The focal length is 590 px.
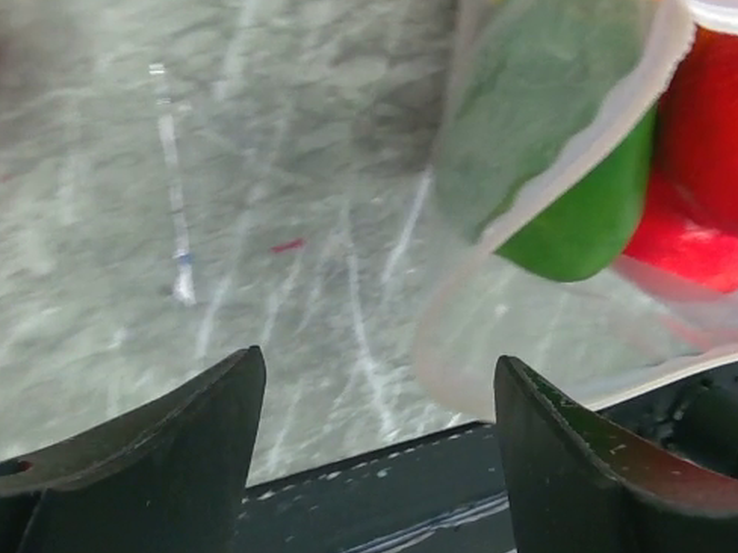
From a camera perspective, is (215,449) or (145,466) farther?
(215,449)

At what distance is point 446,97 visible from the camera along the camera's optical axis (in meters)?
0.292

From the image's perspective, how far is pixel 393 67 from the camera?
27.6 cm

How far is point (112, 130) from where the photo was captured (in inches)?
9.37

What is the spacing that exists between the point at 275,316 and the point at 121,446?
0.204 metres

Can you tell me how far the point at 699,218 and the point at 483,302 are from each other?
169 millimetres

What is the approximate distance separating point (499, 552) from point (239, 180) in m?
0.321

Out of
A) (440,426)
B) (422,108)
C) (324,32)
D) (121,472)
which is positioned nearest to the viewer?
(121,472)

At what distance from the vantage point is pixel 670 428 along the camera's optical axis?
439mm

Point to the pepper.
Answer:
[555,126]

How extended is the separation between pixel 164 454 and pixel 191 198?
184mm

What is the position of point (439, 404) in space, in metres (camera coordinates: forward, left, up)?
(0.342, -0.041, -0.075)

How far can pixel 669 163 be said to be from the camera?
176 millimetres

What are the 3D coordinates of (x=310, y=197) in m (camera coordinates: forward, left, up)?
(0.279, 0.027, 0.037)

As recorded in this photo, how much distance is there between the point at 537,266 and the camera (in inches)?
7.55

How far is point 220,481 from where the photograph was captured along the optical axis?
0.385 ft

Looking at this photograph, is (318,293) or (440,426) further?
(440,426)

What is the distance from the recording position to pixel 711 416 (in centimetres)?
41.7
